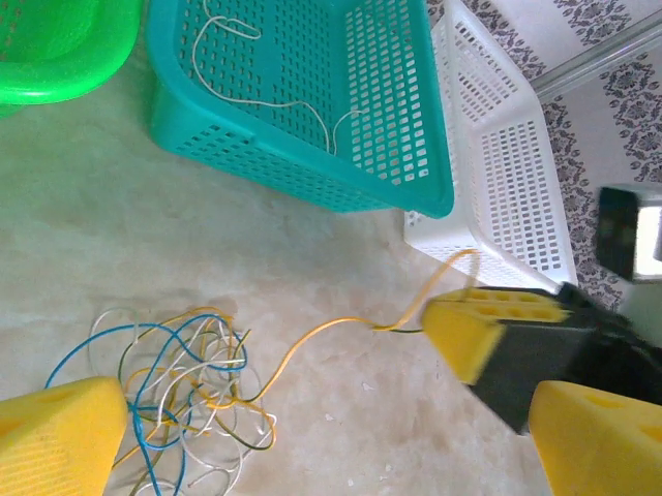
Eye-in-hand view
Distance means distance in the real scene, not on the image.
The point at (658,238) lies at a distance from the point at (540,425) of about 12.4 centimetres.
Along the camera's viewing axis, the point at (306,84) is 41.9 centimetres out.
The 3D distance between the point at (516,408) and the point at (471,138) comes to 56.3 centimetres.
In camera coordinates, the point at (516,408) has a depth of 18.1 centimetres.
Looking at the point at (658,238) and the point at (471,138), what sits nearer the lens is the point at (658,238).
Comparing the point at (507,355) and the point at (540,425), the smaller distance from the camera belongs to the point at (540,425).
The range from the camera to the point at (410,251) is 47.1 centimetres.
